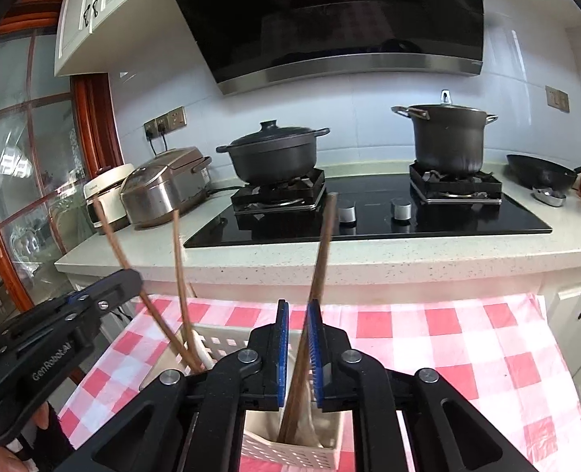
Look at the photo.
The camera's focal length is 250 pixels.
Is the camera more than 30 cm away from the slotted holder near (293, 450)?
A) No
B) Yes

A

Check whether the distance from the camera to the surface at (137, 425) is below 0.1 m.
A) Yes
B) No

A

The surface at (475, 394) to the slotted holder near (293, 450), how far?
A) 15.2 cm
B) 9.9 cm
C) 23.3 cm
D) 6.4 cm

C

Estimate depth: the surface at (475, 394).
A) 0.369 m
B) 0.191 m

B

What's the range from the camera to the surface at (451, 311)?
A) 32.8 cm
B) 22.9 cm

A

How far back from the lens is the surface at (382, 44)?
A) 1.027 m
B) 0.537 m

B

